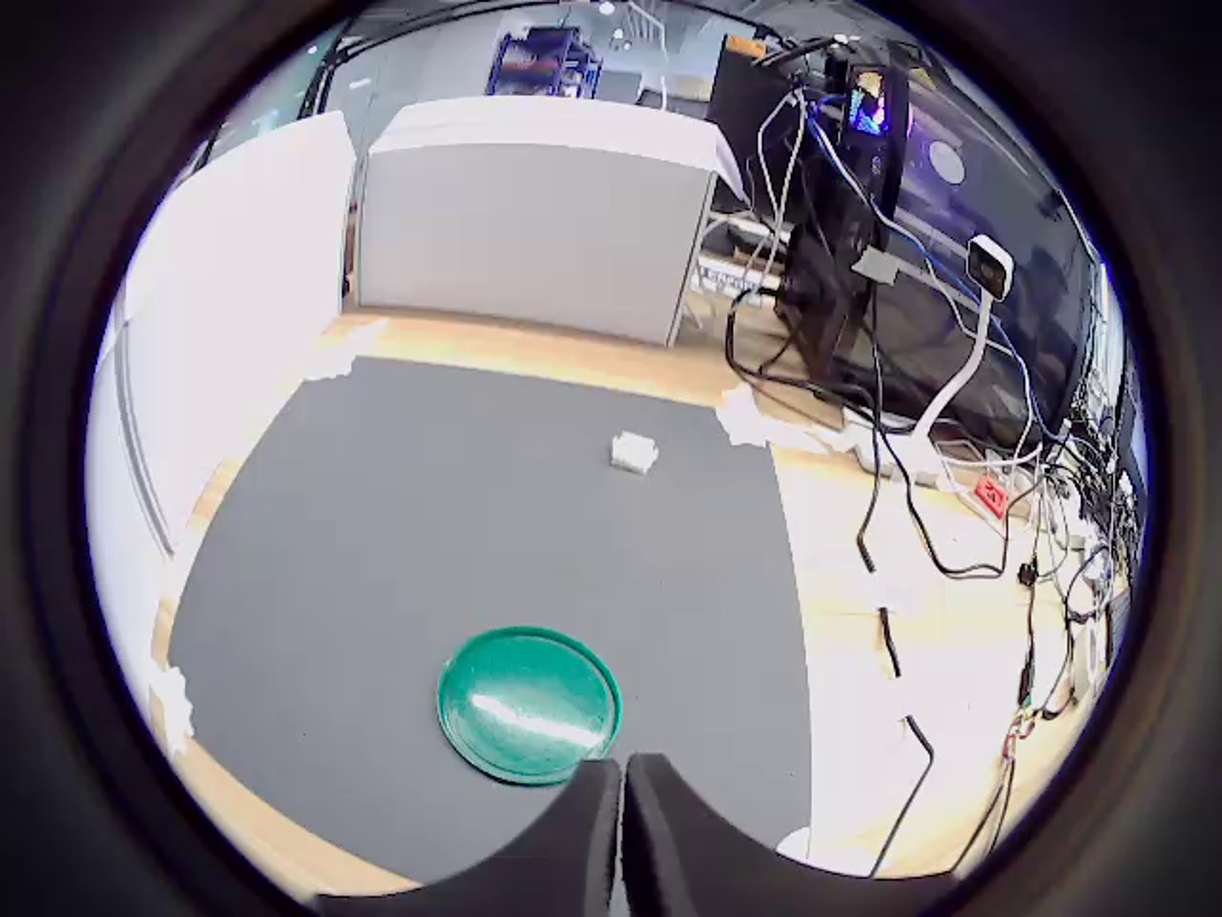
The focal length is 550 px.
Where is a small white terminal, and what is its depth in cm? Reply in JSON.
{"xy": [631, 453], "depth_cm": 36.3}
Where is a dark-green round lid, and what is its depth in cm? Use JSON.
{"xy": [529, 705], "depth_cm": 22.5}
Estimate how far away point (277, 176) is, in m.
0.245
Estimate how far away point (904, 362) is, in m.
0.475
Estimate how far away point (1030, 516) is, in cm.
41.5
